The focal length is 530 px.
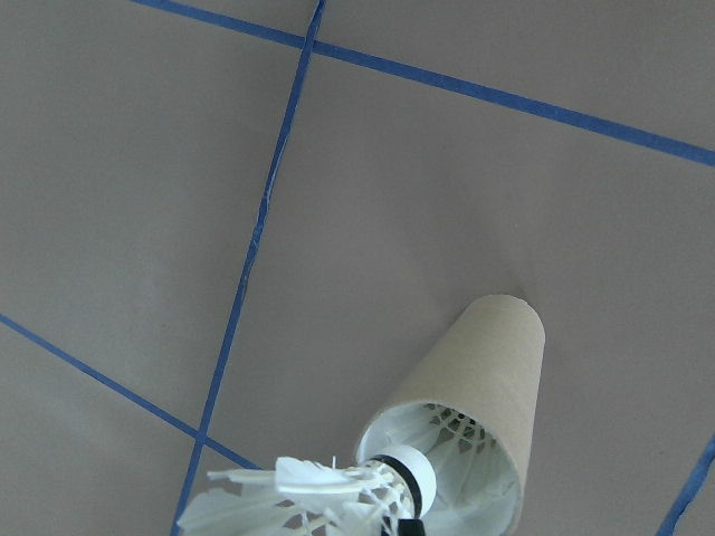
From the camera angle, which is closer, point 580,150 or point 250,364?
point 580,150

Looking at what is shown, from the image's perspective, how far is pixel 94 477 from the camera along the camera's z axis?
0.606 m

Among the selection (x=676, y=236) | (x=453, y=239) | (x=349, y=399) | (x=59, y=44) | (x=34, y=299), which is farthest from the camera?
(x=34, y=299)

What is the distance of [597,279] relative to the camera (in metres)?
0.381

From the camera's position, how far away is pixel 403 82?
1.366ft

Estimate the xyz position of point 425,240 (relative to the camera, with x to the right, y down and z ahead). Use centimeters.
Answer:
(5.5, -3.1, 42.5)

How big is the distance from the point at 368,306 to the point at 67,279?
358mm

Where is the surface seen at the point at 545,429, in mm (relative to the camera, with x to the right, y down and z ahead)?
(147, 117, 408)

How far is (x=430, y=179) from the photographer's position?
0.418 m

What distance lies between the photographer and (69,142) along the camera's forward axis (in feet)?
1.835

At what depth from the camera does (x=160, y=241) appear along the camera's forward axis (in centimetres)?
52.9

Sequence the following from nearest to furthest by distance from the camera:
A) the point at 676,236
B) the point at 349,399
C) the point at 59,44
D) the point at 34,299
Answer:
the point at 676,236
the point at 349,399
the point at 59,44
the point at 34,299

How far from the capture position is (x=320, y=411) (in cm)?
48.2

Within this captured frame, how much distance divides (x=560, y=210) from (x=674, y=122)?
3.56 inches

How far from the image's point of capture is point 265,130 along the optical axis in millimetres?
468

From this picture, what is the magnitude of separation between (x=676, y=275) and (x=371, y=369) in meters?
0.242

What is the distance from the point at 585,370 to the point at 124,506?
51.4 centimetres

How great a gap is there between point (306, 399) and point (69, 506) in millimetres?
368

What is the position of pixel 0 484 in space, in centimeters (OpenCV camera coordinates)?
(-45.8, 26.5, 67.4)

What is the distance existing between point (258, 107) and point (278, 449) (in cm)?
31.9

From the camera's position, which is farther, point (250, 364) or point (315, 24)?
point (250, 364)

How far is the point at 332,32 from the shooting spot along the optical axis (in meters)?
0.434

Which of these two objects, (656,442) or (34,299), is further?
(34,299)
